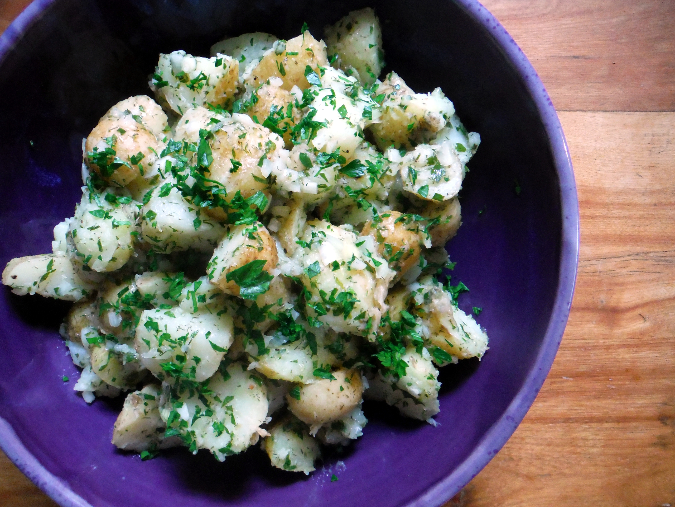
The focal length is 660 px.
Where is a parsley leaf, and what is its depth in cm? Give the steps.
Position in the image: (251, 279)
Endpoints: (227, 280), (273, 276)
Size in pixels = sqrt((273 - 227)^2 + (280 - 276)^2) = 46 px
True size: about 1.7 cm
Depth = focal length * true size / size in pixels = 660 * 1.7 / 46 = 24.4 cm
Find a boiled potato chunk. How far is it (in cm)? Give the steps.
Position in the image: (343, 278)
Endpoints: (315, 220), (372, 337)
Size in pixels = sqrt((372 - 315)^2 + (337 - 220)^2) = 130 px
True size: about 5.2 cm
Depth = focal length * true size / size in pixels = 660 * 5.2 / 130 = 26.4 cm
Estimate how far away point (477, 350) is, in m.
0.288
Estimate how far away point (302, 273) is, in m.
0.263
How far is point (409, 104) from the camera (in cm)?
28.8
